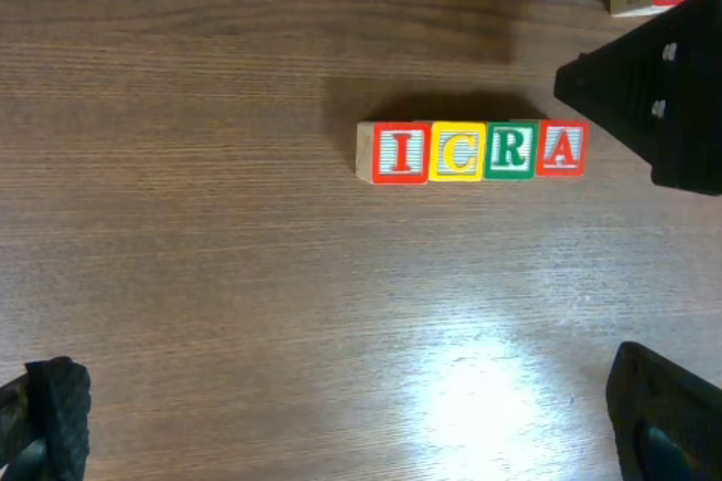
**Question:** Any idea how wide the cube at pixel (391, 142) is?
**Answer:** ~3.5 cm

**Question:** Need depth of the cube at pixel (391, 142) from the camera.
**Answer:** ~24.4 cm

